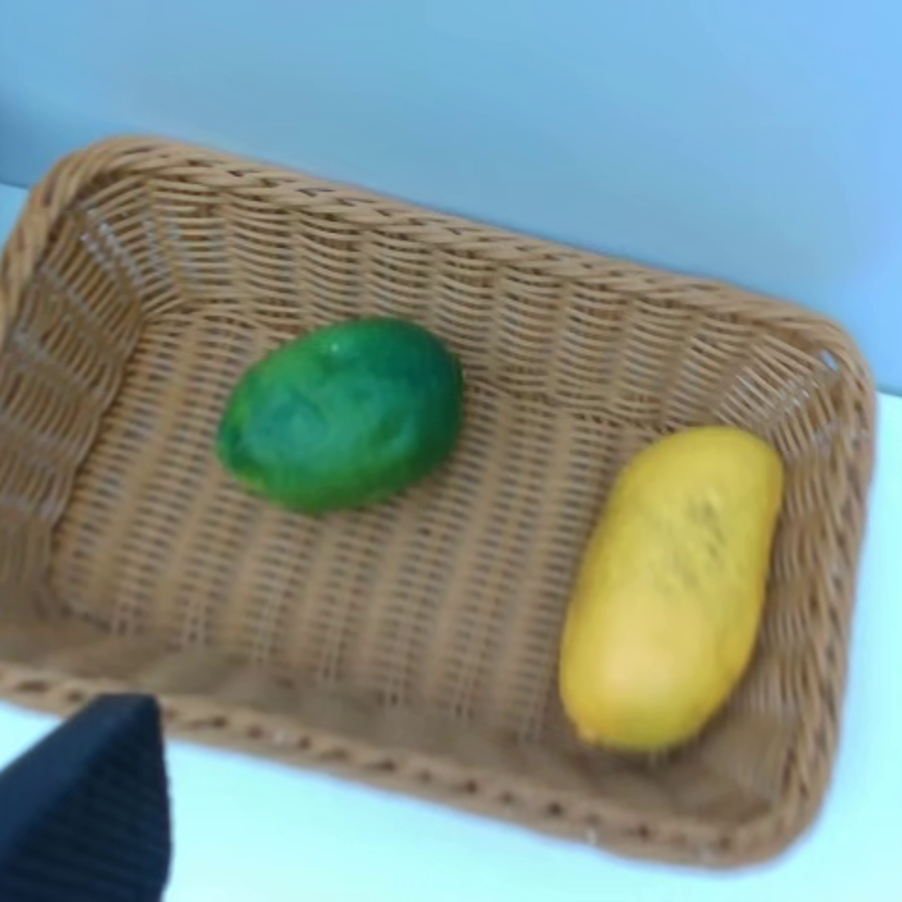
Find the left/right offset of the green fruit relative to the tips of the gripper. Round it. 6 cm left
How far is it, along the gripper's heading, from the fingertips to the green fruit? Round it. roughly 25 cm
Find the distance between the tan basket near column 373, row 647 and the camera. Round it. roughly 40 cm
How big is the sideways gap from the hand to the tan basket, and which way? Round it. 5 cm left
